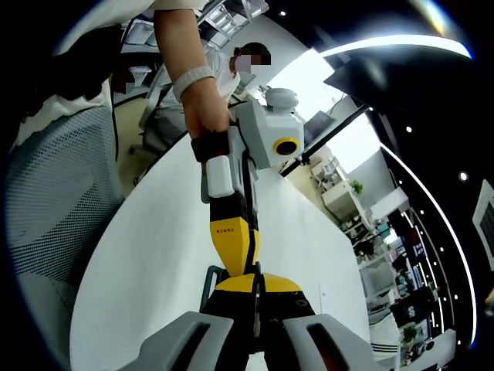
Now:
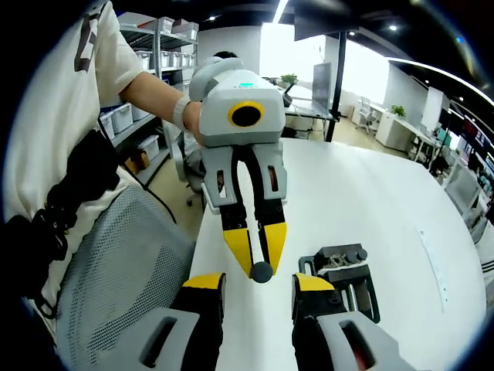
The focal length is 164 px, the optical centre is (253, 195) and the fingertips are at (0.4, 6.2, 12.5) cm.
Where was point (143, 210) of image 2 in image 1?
[98, 139]
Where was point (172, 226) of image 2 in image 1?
[114, 172]
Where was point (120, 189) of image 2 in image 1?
[94, 104]
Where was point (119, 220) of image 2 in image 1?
[72, 136]
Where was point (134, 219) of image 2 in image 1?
[86, 143]
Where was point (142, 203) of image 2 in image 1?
[102, 132]
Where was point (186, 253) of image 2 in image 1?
[111, 205]
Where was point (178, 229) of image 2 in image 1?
[115, 175]
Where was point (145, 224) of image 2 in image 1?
[92, 155]
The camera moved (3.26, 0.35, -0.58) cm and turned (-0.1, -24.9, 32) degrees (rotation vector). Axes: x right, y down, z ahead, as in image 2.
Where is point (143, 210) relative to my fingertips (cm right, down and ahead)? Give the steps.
Same point in image 1: (98, 139)
Lens distortion: too large to triangulate
Depth ≈ 20.7 cm
Right of the camera ≈ -16.8 cm
Down from the camera ≈ 2.2 cm
Offset = (right, down, depth) - fingertips = (-16.8, 2.2, 20.7) - (0.4, 6.2, 12.5) = (-17.2, -4.0, 8.2) cm
Between the fingers? no
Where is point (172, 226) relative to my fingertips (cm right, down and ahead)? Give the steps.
Same point in image 1: (114, 172)
Lens distortion: too large to triangulate
Depth ≈ 25.3 cm
Right of the camera ≈ -14.0 cm
Down from the camera ≈ 5.3 cm
Offset = (right, down, depth) - fingertips = (-14.0, 5.3, 25.3) - (0.4, 6.2, 12.5) = (-14.4, -0.9, 12.8) cm
Between the fingers? no
